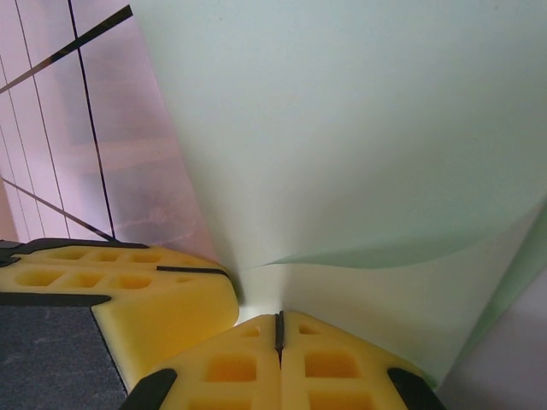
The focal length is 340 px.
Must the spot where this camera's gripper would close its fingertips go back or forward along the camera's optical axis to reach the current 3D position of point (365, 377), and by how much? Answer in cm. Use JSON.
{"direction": "back", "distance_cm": 3.2}

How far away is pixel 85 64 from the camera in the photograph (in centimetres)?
15.7

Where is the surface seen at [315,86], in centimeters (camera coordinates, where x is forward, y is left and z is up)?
(7.1, -0.9, 2.6)

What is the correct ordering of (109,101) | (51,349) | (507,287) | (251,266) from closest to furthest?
(507,287), (51,349), (251,266), (109,101)

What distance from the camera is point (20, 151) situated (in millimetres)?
326

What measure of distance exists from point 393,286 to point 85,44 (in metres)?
0.166

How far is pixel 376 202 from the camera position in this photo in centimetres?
6.7

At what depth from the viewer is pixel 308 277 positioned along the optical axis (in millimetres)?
85

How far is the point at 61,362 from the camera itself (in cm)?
7.7

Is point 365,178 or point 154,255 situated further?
point 154,255

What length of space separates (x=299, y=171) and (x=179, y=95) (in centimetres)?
5.3

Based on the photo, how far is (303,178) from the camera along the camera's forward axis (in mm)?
78

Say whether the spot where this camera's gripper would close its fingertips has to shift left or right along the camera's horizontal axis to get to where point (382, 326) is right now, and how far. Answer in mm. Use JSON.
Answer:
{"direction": "right", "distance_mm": 21}

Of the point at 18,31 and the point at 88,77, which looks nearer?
the point at 88,77

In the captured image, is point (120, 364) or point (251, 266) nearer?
point (120, 364)

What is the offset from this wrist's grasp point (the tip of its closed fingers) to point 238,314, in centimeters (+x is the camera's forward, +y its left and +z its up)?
(1.5, 1.3, 0.1)

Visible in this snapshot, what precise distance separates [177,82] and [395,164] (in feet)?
0.249

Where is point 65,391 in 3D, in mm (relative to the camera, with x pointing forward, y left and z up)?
(78, 49, -43)

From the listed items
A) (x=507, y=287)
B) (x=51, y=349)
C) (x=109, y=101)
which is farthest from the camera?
(x=109, y=101)

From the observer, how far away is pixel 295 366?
64mm

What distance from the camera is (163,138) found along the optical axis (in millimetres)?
121

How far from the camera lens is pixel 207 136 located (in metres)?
0.102

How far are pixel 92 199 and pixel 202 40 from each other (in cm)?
14.0

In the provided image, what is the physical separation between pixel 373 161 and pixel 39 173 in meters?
0.308

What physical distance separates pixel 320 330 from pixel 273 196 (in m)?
0.035

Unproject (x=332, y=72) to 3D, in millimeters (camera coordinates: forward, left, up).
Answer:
(67, -12, 27)

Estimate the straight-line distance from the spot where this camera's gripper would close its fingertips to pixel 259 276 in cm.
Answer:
1.7
